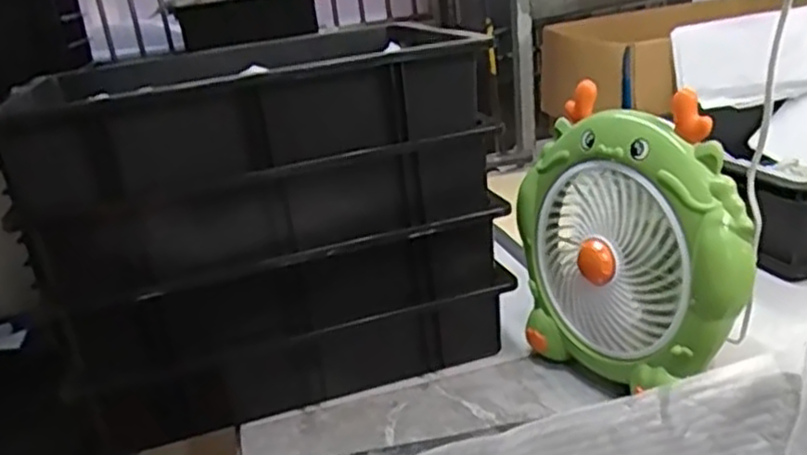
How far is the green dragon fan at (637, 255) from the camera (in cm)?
64.5
